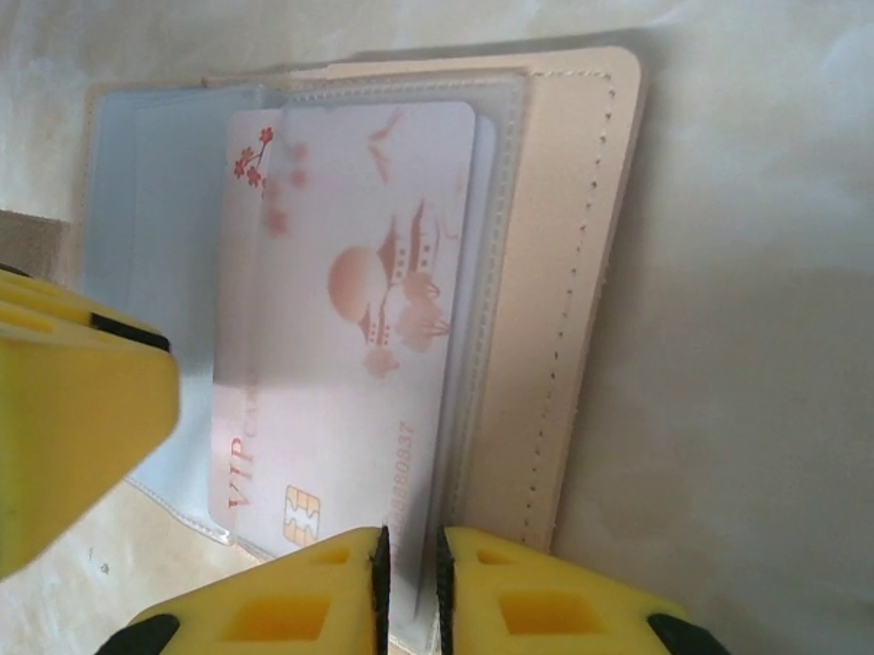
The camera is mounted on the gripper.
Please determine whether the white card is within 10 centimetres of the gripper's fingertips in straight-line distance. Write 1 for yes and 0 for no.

1

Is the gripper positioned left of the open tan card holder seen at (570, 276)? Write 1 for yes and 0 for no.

1

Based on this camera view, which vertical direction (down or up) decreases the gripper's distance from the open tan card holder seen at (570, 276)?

up

